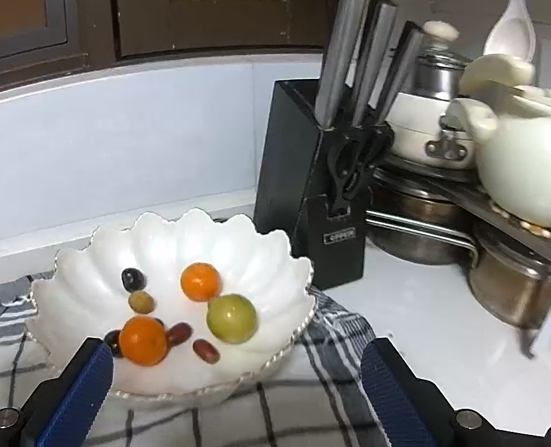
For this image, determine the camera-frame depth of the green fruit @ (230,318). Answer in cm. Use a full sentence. The distance between the lens and the green fruit @ (230,318) is 33.7 centimeters.
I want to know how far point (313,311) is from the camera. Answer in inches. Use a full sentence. Relative to the camera, point (313,311) sits at a depth of 12.2 inches.
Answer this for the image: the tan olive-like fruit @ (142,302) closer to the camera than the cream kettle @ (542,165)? no
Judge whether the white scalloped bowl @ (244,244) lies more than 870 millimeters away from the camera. no
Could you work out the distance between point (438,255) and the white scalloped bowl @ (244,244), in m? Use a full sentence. Measured point to point, point (438,255) and the white scalloped bowl @ (244,244) are 0.266 meters apart.
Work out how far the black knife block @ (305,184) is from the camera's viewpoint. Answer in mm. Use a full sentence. The distance between the lens and the black knife block @ (305,184) is 379 millimeters.
